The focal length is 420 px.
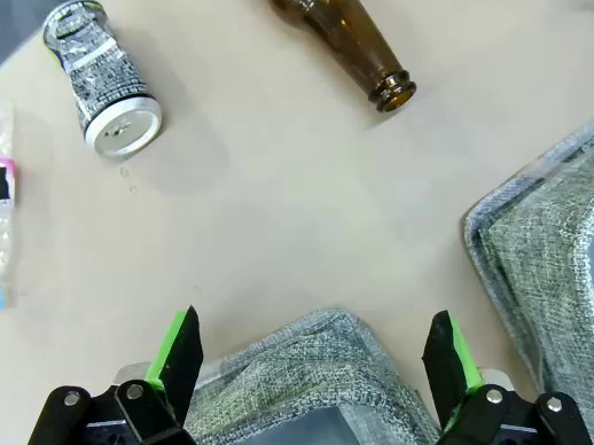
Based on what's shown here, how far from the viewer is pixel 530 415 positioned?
0.286 feet

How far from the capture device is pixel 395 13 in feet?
0.82

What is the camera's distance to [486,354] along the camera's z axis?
0.22m

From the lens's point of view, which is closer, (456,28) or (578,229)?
(578,229)

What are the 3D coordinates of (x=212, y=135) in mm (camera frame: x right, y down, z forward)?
(-53, -55, 258)

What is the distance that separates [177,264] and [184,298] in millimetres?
22

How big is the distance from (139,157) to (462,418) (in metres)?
0.25

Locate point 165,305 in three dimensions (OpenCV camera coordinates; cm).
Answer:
(-8.3, 5.3, 25.2)

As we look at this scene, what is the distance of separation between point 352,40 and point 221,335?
188mm

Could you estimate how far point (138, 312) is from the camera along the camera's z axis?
25.4 cm

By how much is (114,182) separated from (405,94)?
0.20 metres

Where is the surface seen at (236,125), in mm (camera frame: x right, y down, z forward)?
(-38, -61, 256)

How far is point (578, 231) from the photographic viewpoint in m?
0.12

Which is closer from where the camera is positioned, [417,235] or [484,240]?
[484,240]

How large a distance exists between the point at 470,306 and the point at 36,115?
343 millimetres

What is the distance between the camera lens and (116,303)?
257 mm

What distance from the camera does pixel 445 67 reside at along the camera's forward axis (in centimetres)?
24.2

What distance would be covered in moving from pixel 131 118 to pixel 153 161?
0.126 ft

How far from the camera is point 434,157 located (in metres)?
0.24

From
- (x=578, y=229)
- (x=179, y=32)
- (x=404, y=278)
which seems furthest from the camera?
(x=179, y=32)

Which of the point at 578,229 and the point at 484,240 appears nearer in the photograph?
the point at 578,229

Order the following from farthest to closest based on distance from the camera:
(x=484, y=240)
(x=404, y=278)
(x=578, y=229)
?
1. (x=404, y=278)
2. (x=484, y=240)
3. (x=578, y=229)

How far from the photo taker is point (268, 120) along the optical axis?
25.4 cm
